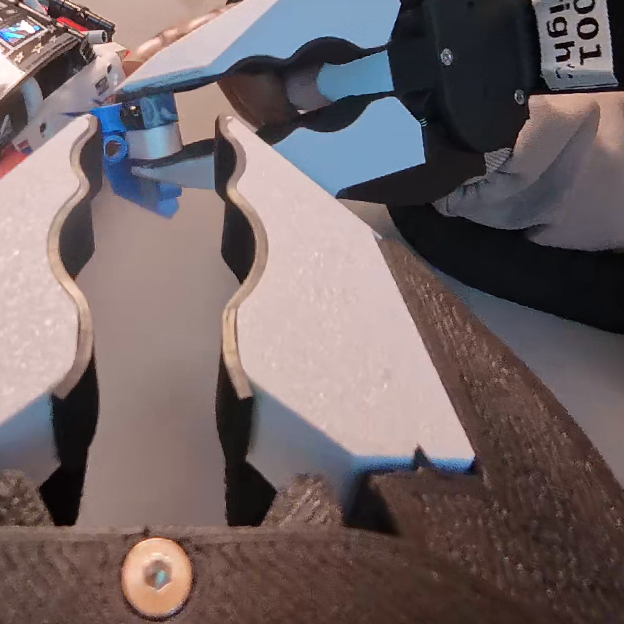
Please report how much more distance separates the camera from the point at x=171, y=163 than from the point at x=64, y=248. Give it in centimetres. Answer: 5.9 cm
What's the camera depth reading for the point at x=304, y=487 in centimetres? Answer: 6.8 cm
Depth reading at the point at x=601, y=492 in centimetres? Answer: 7.6 cm
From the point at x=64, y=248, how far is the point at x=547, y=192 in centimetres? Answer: 31.9 cm
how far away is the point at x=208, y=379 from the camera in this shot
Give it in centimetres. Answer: 23.3 cm
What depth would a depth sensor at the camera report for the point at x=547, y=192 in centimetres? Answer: 35.8 cm
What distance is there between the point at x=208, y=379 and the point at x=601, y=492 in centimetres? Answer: 17.2 cm
